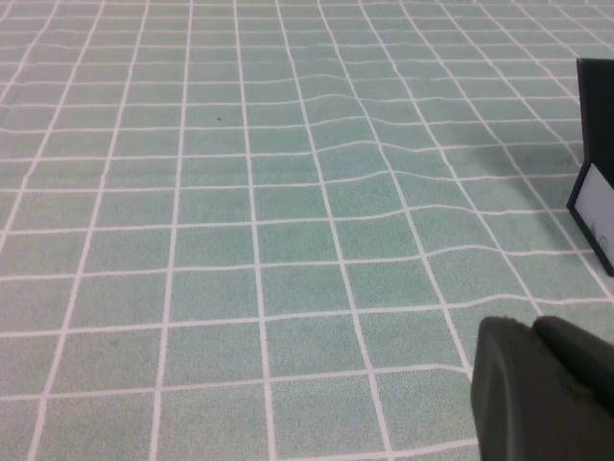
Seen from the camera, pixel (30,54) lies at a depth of 536 mm.
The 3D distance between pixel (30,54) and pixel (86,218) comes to 263 mm.
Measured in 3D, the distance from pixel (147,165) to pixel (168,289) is 124 mm.
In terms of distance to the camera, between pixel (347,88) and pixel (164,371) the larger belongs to pixel (347,88).
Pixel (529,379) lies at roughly 87 mm from the camera.
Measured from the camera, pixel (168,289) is 315 mm away.
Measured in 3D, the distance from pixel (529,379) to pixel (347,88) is 434 mm.
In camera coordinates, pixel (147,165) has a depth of 404 mm.
